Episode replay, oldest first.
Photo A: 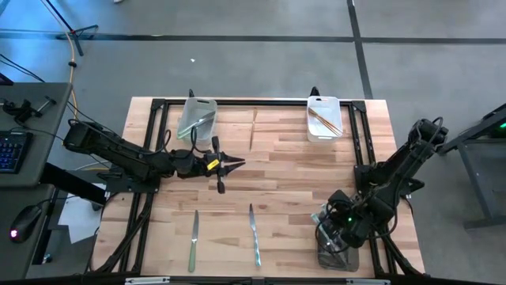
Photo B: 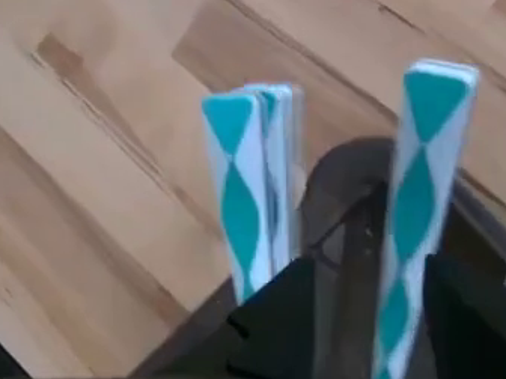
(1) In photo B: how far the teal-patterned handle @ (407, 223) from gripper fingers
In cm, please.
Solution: roughly 1.6 centimetres
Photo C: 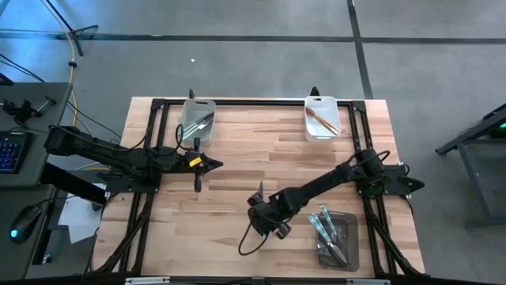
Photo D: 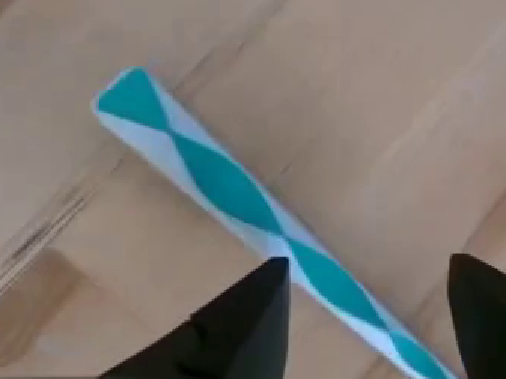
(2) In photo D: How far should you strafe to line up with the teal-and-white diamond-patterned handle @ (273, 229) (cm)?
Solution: left by 2.3 centimetres
